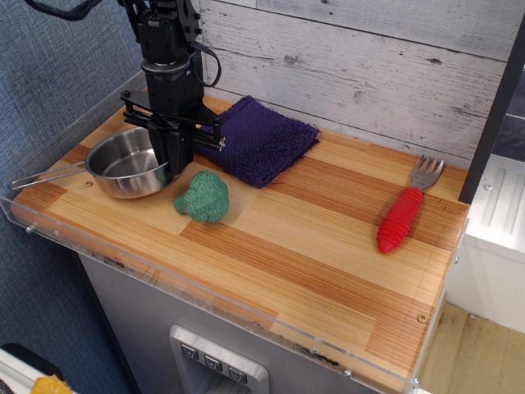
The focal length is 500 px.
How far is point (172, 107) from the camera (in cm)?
41.7
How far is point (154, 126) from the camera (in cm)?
43.9
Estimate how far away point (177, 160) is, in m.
0.451
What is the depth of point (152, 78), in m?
0.407
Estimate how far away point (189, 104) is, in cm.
43.5
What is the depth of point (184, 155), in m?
0.445
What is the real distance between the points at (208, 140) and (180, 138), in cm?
2.5
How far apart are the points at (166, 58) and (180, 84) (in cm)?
2.8
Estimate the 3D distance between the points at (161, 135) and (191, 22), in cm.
10.4
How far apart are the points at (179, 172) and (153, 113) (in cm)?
5.8
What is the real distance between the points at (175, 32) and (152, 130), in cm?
9.5
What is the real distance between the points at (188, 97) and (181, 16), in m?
0.078
